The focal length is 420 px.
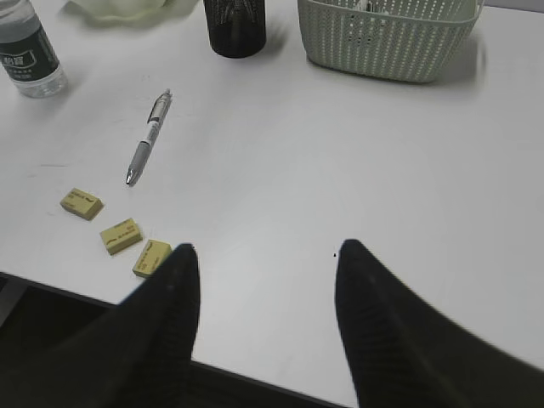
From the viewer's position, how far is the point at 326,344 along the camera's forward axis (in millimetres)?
317

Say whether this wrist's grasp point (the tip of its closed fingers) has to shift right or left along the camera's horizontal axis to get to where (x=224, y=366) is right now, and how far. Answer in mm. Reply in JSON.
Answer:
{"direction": "left", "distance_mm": 35}

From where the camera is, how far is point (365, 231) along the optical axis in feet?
1.225

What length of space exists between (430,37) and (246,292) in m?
0.311

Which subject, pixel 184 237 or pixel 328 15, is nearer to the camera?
pixel 184 237

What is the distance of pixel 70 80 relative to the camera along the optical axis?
0.512m

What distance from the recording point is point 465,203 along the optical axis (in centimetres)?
38.8

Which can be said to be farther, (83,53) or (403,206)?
(83,53)

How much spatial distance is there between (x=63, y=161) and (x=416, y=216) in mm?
355

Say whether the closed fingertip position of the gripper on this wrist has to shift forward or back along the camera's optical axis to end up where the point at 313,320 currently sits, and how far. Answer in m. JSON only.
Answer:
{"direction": "forward", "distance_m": 0.207}

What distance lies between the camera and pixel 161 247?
359mm

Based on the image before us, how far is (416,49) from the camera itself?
0.443 metres

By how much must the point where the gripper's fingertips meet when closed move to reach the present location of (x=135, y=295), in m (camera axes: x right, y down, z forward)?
(-0.028, -0.003, -0.033)

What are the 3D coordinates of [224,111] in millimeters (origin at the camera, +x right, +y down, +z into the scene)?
(-55, -87, 471)

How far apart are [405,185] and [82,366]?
37.3cm

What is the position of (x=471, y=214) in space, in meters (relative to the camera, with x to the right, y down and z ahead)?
(0.179, 0.024, 0.381)

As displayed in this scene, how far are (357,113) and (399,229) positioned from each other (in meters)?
0.151

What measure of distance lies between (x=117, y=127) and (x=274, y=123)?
0.172 meters

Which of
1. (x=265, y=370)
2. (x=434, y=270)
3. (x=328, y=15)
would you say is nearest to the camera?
(x=265, y=370)

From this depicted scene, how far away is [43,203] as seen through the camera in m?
0.404

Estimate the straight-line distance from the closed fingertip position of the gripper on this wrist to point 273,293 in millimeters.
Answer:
229

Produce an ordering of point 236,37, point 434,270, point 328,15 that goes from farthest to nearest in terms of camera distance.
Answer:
1. point 236,37
2. point 328,15
3. point 434,270

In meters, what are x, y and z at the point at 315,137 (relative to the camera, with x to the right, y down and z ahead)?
(0.045, -0.055, 0.443)

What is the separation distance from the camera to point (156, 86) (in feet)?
1.644

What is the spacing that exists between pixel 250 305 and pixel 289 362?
5.3cm

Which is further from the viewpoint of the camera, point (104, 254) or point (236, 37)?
point (236, 37)

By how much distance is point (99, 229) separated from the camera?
38.5cm
